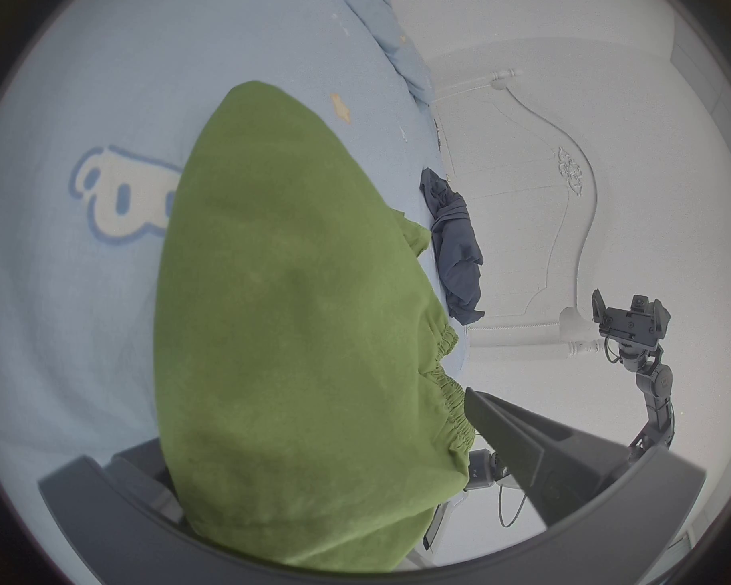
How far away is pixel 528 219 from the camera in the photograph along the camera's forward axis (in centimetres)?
65.1

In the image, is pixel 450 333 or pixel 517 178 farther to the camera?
pixel 517 178

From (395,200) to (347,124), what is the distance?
0.377 ft

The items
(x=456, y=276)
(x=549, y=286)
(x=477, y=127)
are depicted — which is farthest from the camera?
(x=477, y=127)

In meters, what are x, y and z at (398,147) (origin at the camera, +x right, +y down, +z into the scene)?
(0.054, -0.245, 0.304)

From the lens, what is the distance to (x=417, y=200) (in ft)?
1.174

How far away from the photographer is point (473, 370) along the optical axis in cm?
73.6

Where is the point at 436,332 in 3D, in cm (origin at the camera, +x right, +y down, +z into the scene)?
(7.7, 4.3, 21.6)

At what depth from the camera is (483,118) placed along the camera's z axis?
2.363ft

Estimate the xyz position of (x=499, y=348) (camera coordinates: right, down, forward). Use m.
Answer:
(0.513, 0.215, 0.691)

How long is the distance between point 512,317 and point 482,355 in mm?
188

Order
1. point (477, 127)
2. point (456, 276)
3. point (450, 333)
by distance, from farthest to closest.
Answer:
point (477, 127) → point (456, 276) → point (450, 333)

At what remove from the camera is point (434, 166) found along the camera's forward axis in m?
0.589

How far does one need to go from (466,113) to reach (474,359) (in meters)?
1.168

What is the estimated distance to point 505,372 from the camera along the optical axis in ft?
2.192

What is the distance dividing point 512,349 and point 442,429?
27.20 inches

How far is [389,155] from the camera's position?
0.263m

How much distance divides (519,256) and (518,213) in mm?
174

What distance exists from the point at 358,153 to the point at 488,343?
795 millimetres

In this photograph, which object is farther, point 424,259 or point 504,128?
point 504,128

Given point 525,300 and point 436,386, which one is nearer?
point 436,386

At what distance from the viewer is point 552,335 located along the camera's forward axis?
1.918 feet

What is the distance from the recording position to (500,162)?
699mm
